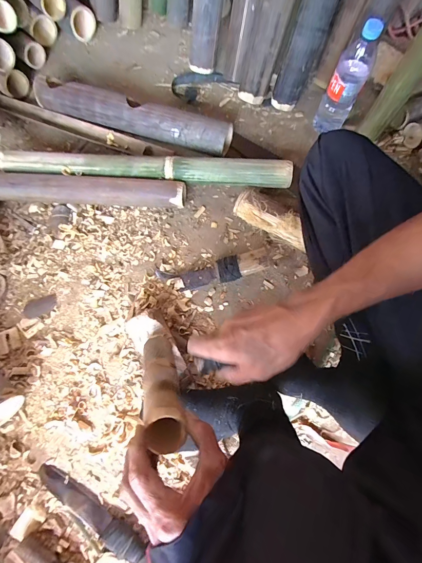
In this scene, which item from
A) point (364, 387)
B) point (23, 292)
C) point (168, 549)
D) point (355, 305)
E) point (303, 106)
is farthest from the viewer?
point (303, 106)

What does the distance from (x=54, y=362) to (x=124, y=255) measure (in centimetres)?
25.9

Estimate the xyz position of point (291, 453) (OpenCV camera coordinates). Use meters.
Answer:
(0.081, 0.173, 0.287)

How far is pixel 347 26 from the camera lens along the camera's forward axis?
2.071 feet

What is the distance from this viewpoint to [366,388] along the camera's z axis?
16.61 inches

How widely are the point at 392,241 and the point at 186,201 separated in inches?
18.10

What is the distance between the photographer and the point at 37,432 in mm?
531

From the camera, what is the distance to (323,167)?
1.459ft

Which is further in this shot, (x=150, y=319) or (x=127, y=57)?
(x=127, y=57)

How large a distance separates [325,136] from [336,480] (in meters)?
0.45

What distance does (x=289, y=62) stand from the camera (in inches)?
24.06

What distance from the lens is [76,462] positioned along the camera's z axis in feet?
1.69

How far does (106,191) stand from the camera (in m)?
0.61

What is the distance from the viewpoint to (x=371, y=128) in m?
0.66

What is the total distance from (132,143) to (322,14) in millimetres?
471

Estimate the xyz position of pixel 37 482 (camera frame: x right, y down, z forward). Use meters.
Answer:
(-0.307, 0.355, 0.506)

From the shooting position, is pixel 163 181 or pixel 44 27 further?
pixel 44 27

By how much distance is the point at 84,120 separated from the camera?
70.4cm

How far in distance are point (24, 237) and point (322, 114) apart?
76.3 centimetres

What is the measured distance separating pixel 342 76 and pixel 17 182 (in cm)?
71.5

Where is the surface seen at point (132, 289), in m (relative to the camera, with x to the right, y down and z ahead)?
(-0.167, 0.017, 0.612)

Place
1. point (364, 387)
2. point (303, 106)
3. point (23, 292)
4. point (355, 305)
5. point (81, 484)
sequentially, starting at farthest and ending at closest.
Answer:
point (303, 106)
point (23, 292)
point (81, 484)
point (364, 387)
point (355, 305)
